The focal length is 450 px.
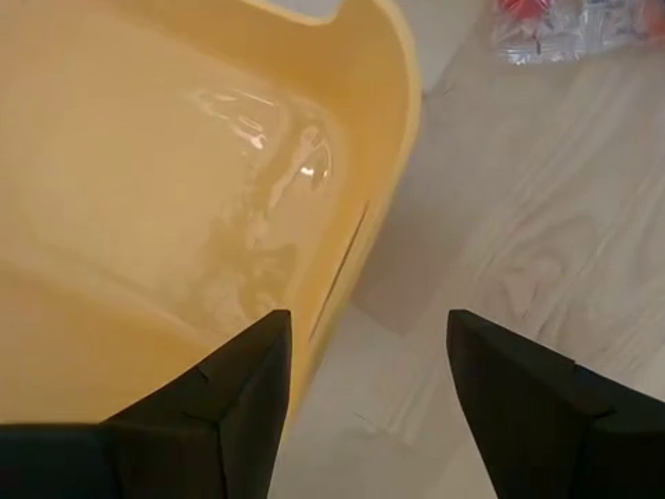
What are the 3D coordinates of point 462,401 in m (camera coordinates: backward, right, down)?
(-0.098, 0.028, 0.033)

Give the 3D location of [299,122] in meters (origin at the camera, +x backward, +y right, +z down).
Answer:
(-0.185, -0.013, -0.052)

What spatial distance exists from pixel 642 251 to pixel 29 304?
259mm

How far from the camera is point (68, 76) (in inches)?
7.37

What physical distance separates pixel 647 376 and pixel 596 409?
16.3 cm

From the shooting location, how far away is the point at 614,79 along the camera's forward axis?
7.14 inches

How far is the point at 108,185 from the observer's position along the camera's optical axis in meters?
0.190

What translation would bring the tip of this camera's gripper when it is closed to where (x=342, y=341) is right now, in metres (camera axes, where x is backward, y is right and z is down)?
(-0.081, -0.006, 0.019)

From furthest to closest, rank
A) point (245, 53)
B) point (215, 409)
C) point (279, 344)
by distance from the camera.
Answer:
point (245, 53) → point (279, 344) → point (215, 409)

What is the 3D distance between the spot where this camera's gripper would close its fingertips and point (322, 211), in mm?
87

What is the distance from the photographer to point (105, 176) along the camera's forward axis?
0.190m

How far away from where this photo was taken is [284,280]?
0.190 metres

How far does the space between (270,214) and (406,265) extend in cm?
6.1

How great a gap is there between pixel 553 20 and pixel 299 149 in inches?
4.54

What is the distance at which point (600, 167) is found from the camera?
18.3cm

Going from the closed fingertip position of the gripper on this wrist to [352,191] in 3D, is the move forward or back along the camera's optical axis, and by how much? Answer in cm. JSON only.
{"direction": "forward", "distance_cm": 7.1}

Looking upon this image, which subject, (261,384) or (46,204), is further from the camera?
(46,204)

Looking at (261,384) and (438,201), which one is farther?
(438,201)

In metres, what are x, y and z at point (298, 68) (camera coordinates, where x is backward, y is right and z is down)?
(-0.168, -0.013, -0.067)

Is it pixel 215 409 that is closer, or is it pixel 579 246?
pixel 215 409

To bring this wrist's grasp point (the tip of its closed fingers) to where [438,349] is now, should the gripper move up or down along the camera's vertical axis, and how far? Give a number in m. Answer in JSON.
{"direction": "down", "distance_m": 0.022}

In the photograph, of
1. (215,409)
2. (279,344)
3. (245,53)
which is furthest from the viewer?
(245,53)

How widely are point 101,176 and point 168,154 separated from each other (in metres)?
0.030

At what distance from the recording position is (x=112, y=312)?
19.2 centimetres

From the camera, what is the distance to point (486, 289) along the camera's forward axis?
18.7 cm

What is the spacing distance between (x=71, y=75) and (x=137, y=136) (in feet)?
0.123

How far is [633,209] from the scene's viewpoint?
0.184 metres
